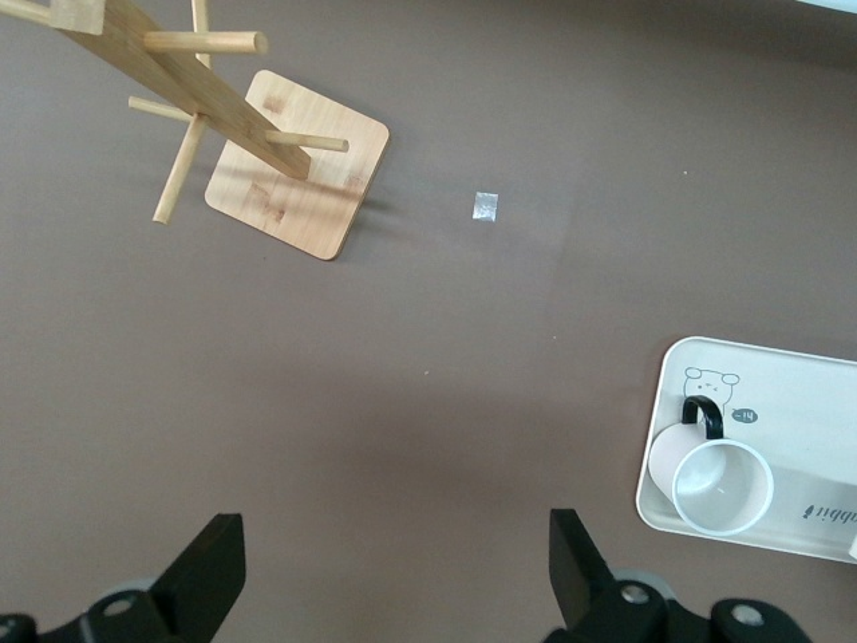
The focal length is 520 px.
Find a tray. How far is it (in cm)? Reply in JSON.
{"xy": [786, 402], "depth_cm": 56.1}
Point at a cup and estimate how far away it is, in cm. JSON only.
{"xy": [715, 478], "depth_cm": 56.9}
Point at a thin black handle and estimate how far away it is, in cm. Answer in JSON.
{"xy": [694, 402], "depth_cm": 52.5}
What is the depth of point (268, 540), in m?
0.598
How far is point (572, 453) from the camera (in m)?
0.576
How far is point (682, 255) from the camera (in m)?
0.556
